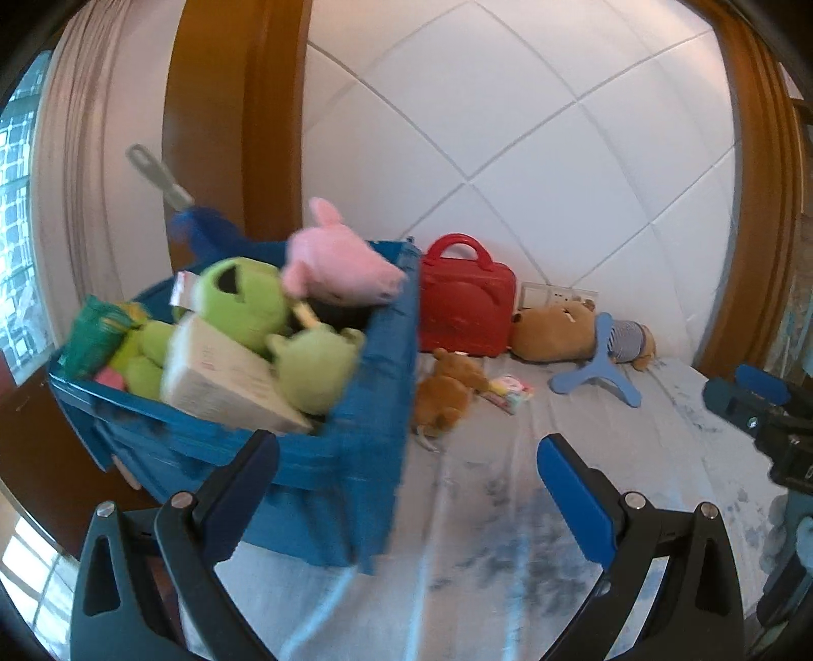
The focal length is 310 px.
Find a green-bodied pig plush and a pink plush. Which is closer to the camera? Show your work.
Green-bodied pig plush: at (314, 361), depth ≈ 21.7 cm
Pink plush: at (331, 265), depth ≈ 25.6 cm
Compare the depths: 21.7 < 25.6
Answer: green-bodied pig plush
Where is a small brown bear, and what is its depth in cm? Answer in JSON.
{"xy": [444, 393], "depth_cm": 51.1}
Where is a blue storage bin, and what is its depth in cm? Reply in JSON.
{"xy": [325, 510], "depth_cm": 20.3}
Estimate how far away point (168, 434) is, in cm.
16.2
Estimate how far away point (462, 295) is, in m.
0.693
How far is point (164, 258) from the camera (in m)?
0.868
